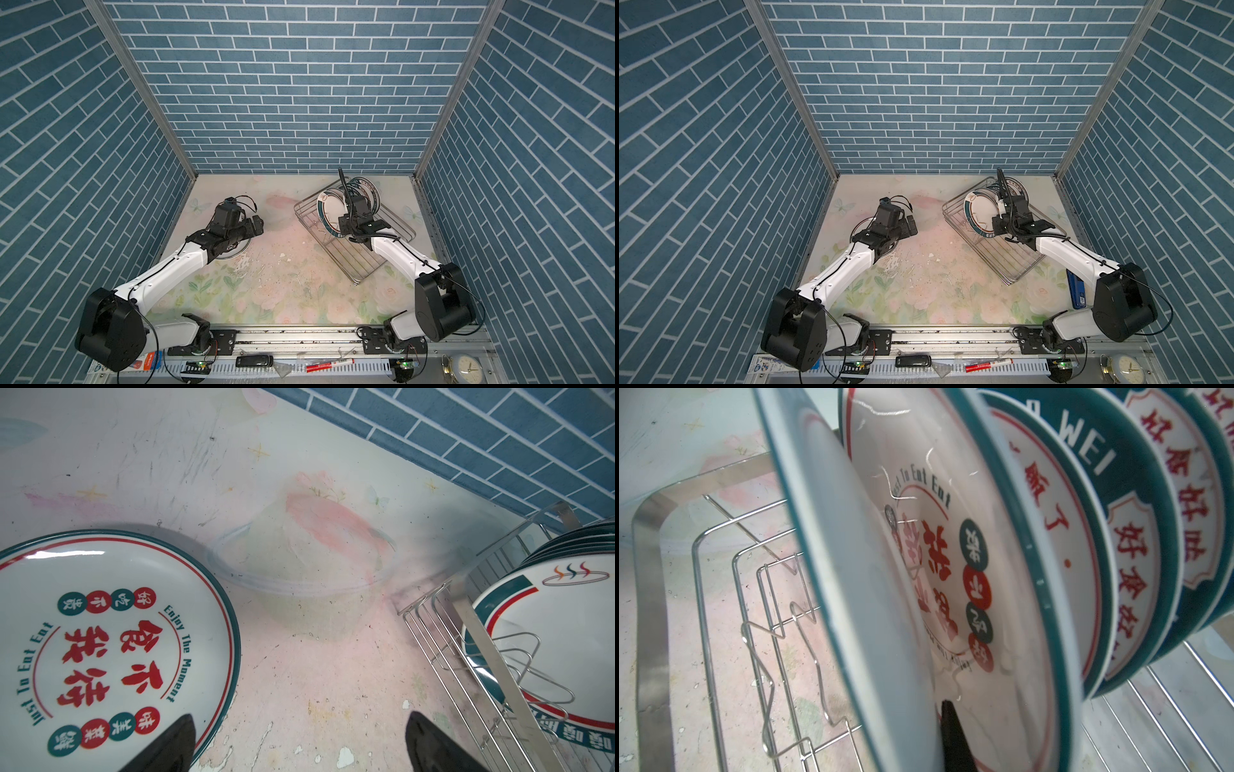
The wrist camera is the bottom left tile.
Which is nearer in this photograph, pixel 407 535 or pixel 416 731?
pixel 416 731

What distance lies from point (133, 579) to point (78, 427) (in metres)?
0.181

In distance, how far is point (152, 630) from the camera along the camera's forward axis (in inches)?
7.59

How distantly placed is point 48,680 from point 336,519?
1.084 feet

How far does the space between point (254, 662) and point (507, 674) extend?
0.739 feet

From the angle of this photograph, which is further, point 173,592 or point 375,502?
point 375,502

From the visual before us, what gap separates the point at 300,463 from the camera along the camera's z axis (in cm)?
31.8

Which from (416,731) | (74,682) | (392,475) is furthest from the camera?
(392,475)

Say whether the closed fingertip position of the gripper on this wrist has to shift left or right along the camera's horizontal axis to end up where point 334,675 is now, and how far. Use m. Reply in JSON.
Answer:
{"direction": "right", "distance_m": 0.042}

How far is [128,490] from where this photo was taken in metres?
0.232

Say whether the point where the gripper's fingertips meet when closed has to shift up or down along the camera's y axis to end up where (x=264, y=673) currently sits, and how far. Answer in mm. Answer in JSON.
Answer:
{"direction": "down", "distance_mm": 24}

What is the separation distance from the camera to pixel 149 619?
194 mm

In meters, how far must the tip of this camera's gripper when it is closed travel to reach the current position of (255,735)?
0.146

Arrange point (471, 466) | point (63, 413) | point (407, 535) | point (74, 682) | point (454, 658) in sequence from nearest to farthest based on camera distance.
point (74, 682)
point (63, 413)
point (454, 658)
point (407, 535)
point (471, 466)

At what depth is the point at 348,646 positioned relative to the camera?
0.875ft

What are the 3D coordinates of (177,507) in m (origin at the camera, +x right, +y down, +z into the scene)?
(-0.138, -0.096, 0.244)

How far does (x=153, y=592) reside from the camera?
19.9 centimetres

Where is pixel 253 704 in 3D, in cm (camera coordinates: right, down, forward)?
(-4.6, 10.1, 21.8)

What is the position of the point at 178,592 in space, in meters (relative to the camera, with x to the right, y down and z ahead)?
(-0.114, -0.004, 0.203)

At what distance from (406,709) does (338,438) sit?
39.3 cm

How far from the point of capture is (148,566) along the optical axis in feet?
0.651

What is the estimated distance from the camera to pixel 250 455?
29.3 cm

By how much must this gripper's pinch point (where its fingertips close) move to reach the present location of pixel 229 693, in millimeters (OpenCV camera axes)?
(-59, 26, 90)

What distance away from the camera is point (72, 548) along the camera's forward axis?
178 millimetres

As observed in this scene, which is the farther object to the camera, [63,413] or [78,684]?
[63,413]

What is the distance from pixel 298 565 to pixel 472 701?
30.7cm

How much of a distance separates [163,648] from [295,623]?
13.1 cm
